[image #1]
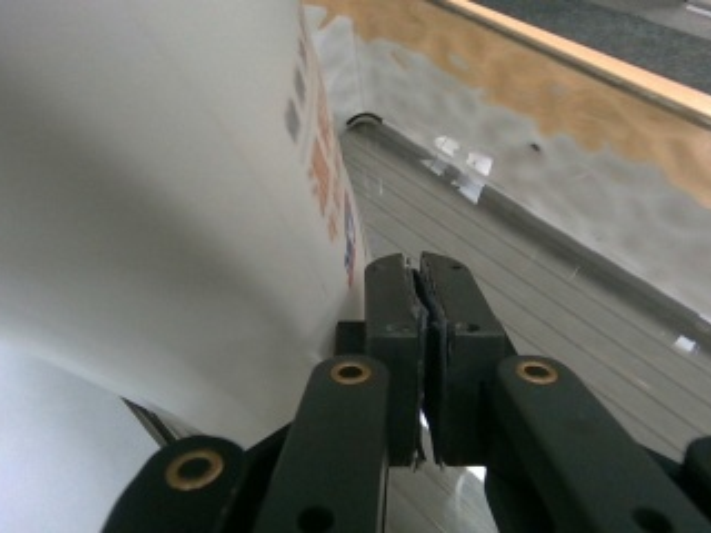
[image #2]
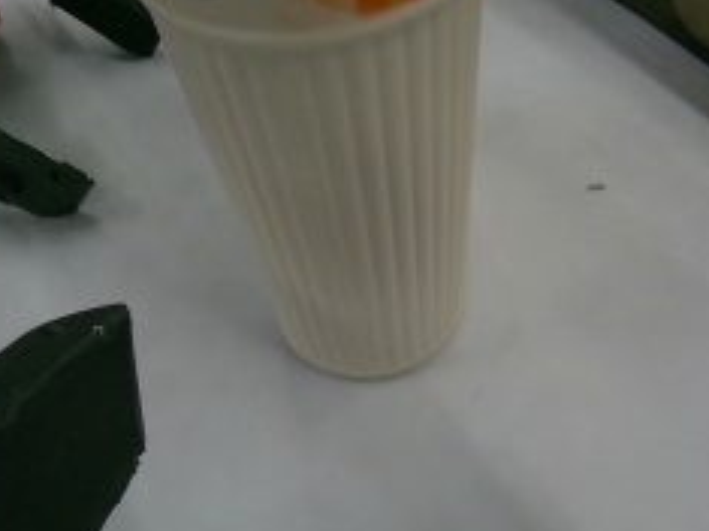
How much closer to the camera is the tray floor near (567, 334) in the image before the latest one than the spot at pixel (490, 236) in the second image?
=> 2.9 cm
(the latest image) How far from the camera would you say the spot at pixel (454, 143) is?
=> 12.4 cm
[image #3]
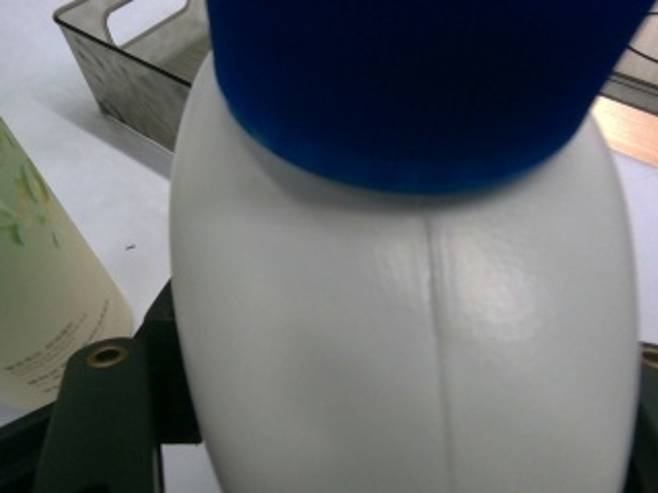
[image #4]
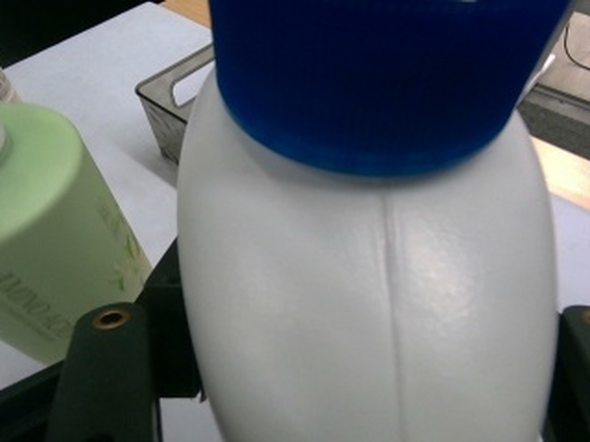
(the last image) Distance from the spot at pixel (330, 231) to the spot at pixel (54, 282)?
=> 13.3 cm
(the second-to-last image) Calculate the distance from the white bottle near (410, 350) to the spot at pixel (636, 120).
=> 44.7 cm
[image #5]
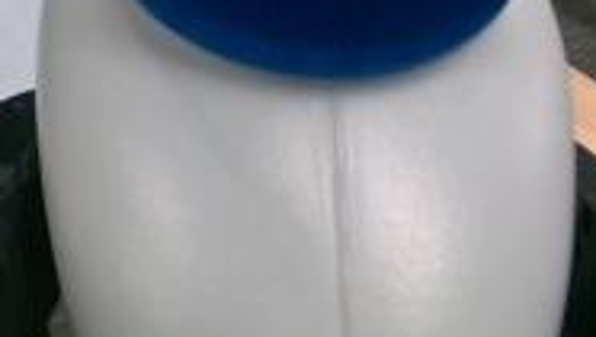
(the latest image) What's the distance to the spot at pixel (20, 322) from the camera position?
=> 7.6 cm
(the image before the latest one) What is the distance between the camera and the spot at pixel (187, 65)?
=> 37.0 cm
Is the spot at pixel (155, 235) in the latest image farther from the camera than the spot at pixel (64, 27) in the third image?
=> no
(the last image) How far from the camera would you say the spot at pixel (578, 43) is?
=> 125.6 cm
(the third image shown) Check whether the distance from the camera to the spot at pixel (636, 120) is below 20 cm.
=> no
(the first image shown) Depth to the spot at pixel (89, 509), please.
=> 16.8 cm
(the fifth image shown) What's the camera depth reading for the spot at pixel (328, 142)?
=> 6.6 cm
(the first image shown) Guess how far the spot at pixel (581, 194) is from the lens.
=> 18.0 cm
